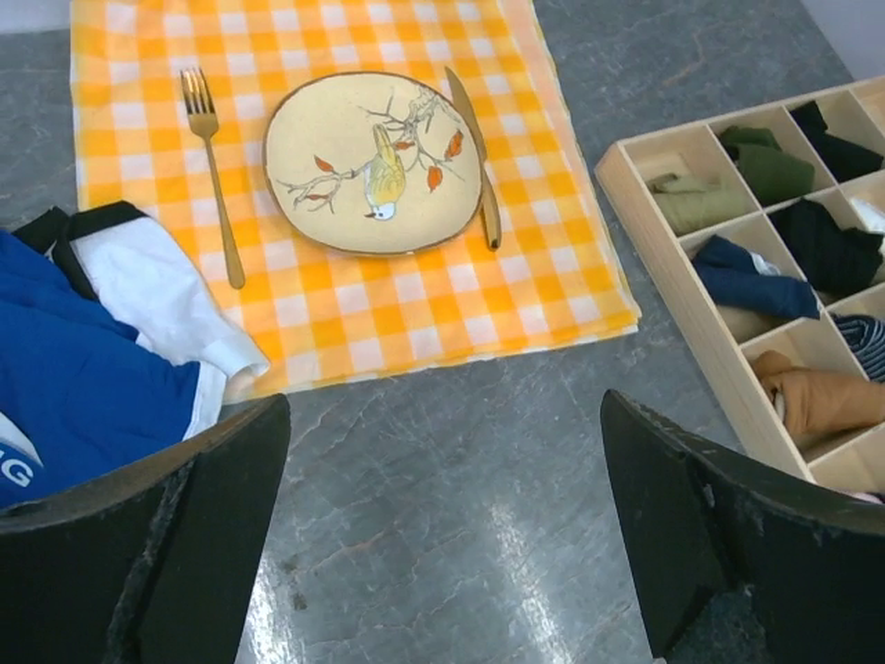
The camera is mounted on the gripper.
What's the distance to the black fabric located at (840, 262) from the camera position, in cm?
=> Looks like 51.4 cm.
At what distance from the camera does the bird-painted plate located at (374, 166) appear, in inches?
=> About 19.4 in.
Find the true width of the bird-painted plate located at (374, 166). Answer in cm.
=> The bird-painted plate located at (374, 166): about 19.1 cm.
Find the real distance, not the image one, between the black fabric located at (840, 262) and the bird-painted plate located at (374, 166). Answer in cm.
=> That's roughly 45.2 cm.
